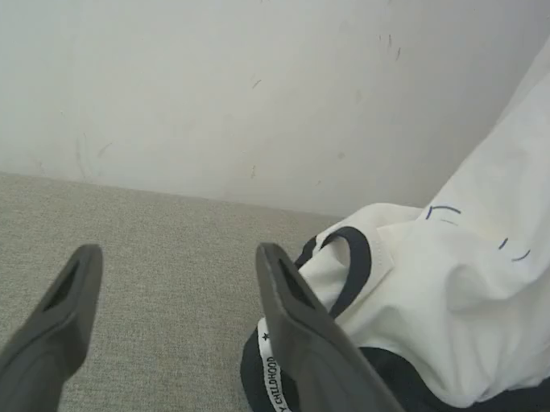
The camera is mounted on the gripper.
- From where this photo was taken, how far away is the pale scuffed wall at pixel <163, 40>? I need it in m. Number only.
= 0.494
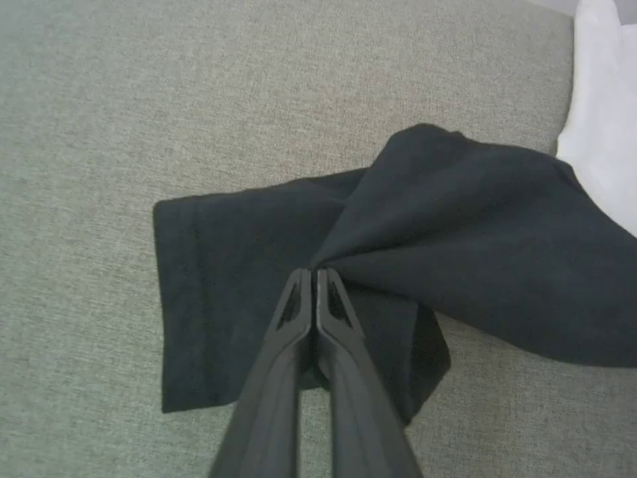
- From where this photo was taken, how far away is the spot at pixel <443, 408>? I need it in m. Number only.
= 0.148
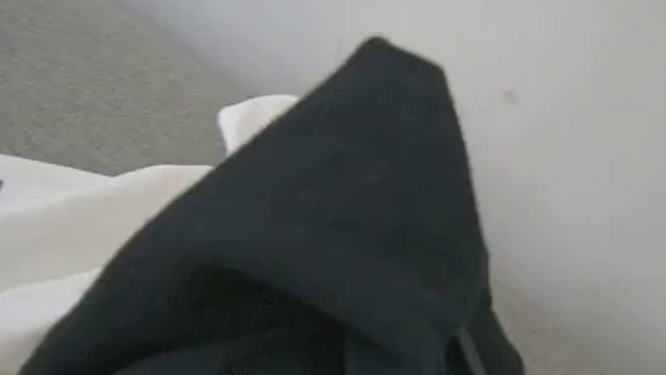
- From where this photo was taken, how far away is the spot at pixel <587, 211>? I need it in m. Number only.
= 0.402
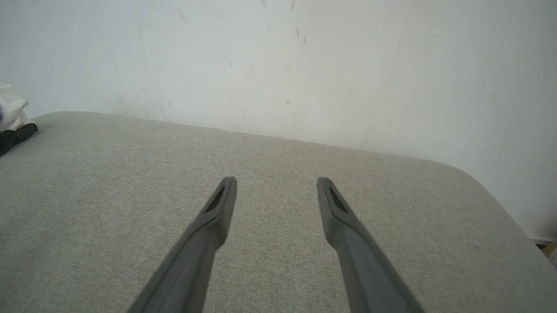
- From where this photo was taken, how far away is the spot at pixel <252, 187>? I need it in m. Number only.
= 0.321
